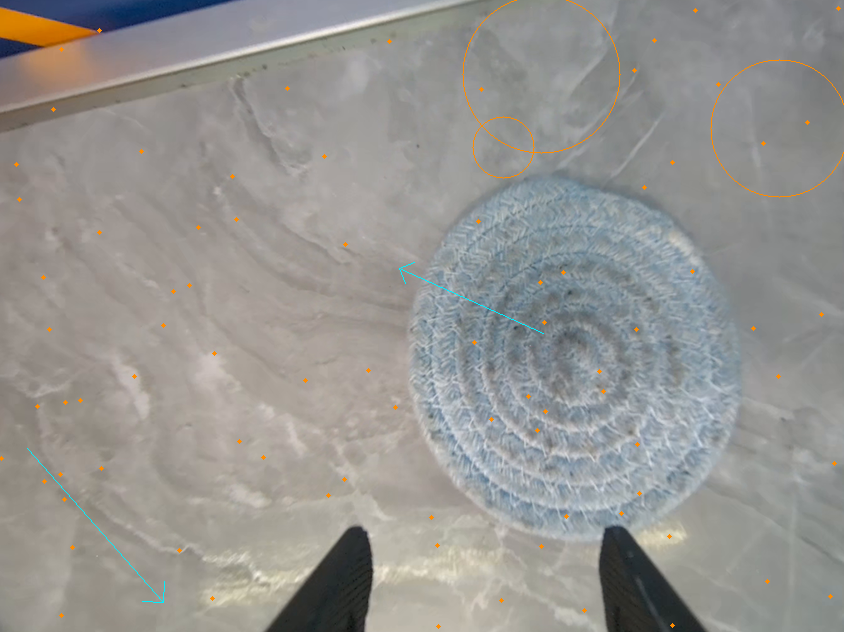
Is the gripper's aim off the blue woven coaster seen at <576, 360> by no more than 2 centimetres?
No.

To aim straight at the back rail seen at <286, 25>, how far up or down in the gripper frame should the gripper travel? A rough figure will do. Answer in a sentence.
To line the gripper up with the back rail seen at <286, 25> in its own frame, it must move 11 centimetres up.

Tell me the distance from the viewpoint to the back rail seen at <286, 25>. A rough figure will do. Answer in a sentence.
The distance from the camera to the back rail seen at <286, 25> comes out to 17 centimetres.

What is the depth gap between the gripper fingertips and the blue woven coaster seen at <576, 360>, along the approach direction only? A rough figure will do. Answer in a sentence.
Depth-wise, along the approach, the blue woven coaster seen at <576, 360> lies in front of the fingers by 5 centimetres.

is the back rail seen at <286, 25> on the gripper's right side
No.

